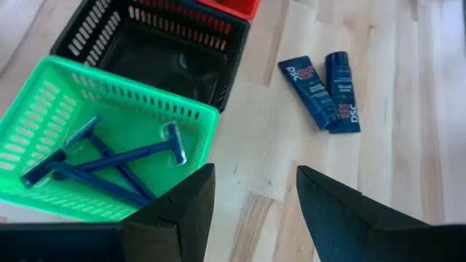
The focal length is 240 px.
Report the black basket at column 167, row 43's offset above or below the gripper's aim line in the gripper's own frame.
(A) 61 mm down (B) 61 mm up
(B)
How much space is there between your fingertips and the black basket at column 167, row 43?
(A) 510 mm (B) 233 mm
(B)
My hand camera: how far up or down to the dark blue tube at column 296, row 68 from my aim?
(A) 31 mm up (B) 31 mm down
(A)
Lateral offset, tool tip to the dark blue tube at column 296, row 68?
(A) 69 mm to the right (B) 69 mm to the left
(A)
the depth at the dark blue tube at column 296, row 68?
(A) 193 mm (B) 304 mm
(B)
